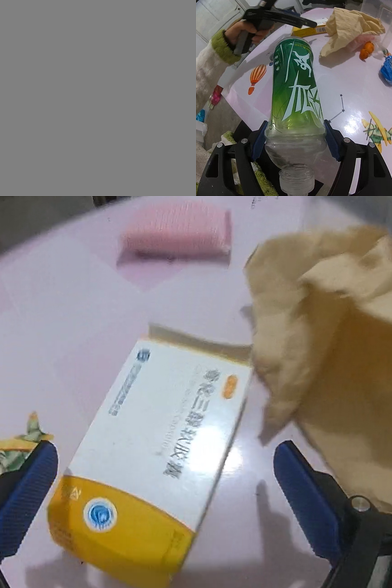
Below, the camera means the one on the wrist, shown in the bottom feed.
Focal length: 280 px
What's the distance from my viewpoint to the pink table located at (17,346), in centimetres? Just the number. 20.0
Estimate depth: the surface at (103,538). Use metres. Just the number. 0.107
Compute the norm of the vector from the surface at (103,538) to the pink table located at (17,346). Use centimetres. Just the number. 17.9
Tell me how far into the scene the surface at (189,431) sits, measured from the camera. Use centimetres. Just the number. 13.0
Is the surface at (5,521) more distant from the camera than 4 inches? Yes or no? no
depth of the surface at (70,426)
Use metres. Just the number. 0.165
